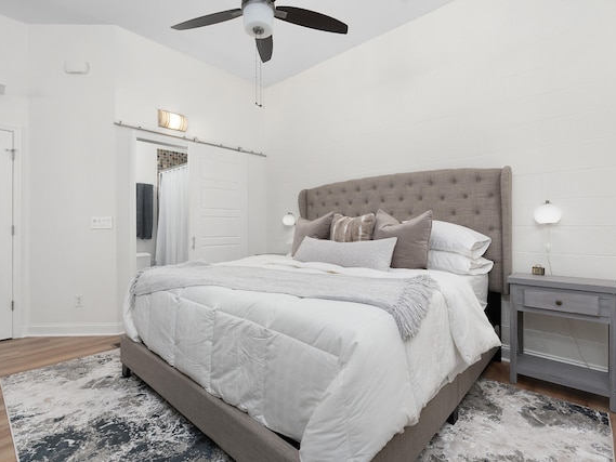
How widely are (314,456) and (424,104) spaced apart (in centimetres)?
293

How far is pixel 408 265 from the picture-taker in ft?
7.65

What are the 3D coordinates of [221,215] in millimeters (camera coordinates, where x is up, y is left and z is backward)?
(188, 1068, -4146)

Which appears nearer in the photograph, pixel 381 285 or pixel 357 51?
pixel 381 285

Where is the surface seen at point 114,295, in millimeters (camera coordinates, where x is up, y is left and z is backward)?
(-655, 1953, -3390)

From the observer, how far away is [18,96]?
3228 mm

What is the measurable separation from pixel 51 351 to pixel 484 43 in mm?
4421

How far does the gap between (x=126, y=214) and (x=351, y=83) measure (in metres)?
2.74

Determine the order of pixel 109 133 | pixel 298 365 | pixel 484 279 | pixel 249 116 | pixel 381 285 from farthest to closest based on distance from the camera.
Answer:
pixel 249 116
pixel 109 133
pixel 484 279
pixel 381 285
pixel 298 365

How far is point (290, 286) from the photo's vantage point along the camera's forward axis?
64.4 inches

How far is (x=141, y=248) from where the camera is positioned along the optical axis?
5409 mm

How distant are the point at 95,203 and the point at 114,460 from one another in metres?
2.63

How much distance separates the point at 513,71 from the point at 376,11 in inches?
50.3

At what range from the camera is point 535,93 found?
2.45 meters

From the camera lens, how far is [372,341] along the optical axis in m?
1.07

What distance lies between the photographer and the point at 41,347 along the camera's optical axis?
296 cm

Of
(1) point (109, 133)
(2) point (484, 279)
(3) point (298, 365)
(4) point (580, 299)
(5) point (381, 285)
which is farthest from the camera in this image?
(1) point (109, 133)

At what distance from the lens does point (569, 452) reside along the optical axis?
4.97 feet

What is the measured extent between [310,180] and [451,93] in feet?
5.83

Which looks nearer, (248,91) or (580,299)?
(580,299)

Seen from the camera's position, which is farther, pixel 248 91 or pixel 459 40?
pixel 248 91

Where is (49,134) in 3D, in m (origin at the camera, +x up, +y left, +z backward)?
(0.95, 2.54, -3.31)

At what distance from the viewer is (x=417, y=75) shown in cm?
308
